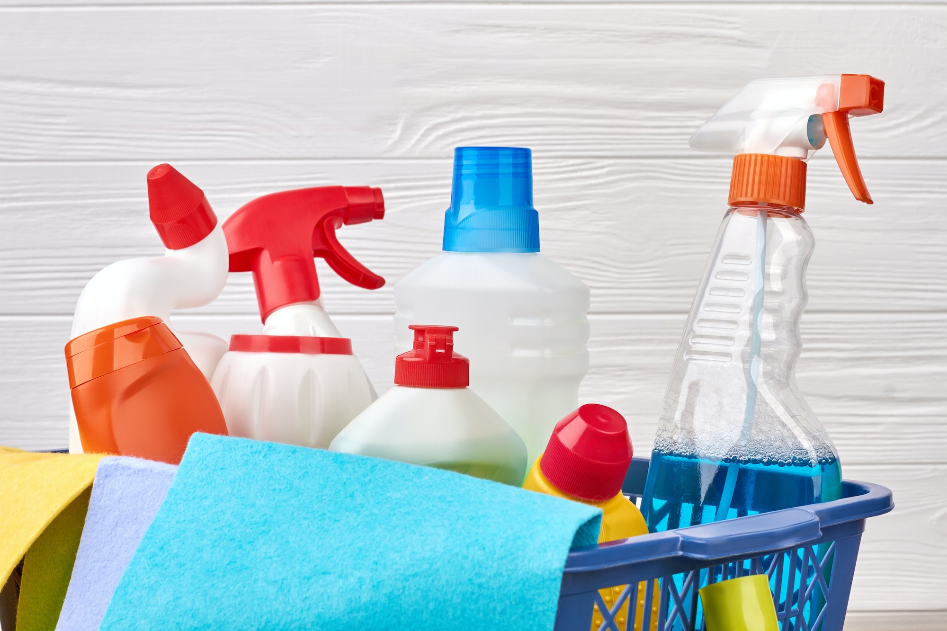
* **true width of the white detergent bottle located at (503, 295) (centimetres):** 11
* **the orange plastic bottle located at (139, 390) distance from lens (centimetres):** 62
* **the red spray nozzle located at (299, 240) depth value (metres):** 0.75
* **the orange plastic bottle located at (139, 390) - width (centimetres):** 7
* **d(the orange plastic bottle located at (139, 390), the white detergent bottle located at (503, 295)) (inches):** 9
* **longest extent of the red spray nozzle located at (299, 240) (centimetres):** 10
